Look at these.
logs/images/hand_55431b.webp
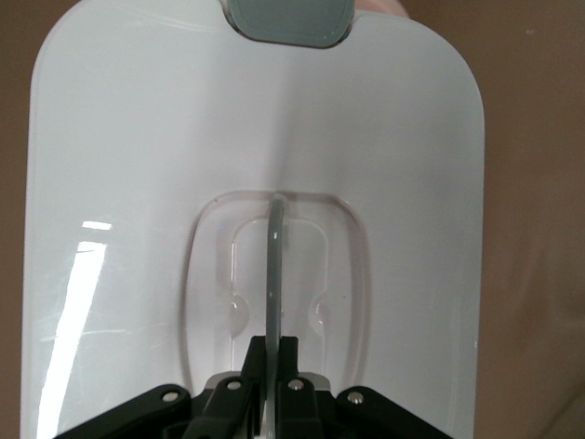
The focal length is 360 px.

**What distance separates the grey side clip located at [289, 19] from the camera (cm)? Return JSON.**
{"estimate_cm": 19.8}

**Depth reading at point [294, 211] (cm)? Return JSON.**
{"estimate_cm": 21.2}

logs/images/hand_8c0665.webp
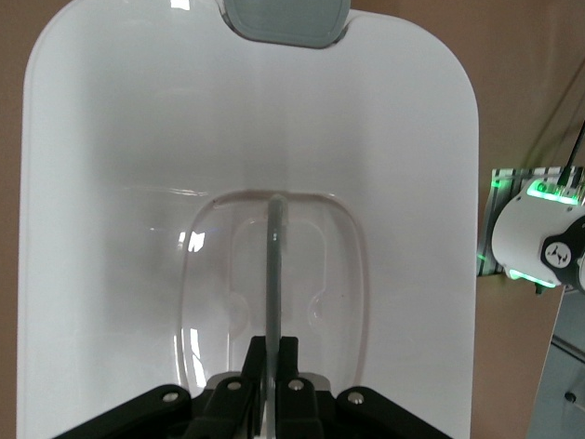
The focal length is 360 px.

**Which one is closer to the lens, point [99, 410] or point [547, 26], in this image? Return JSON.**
{"estimate": "point [99, 410]"}

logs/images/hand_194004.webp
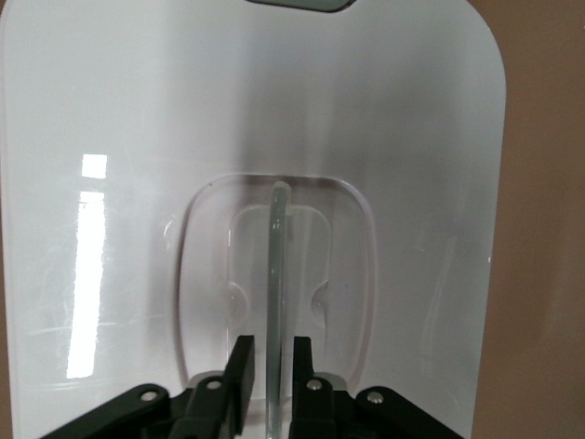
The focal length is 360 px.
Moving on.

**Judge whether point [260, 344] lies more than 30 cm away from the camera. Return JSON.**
{"estimate": false}

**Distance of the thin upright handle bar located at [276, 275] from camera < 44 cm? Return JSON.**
{"estimate": true}

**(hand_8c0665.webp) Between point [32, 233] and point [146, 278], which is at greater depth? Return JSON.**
{"estimate": "point [146, 278]"}

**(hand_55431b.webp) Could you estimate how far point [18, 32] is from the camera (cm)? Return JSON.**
{"estimate_cm": 34.1}

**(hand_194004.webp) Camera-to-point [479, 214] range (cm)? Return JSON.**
{"estimate_cm": 23.6}

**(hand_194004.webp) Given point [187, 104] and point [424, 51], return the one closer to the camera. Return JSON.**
{"estimate": "point [187, 104]"}

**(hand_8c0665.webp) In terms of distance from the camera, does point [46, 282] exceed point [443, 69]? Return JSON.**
{"estimate": false}

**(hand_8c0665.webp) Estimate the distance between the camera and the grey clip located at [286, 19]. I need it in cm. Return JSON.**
{"estimate_cm": 19.3}

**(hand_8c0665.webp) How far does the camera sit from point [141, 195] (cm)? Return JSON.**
{"estimate_cm": 19.5}

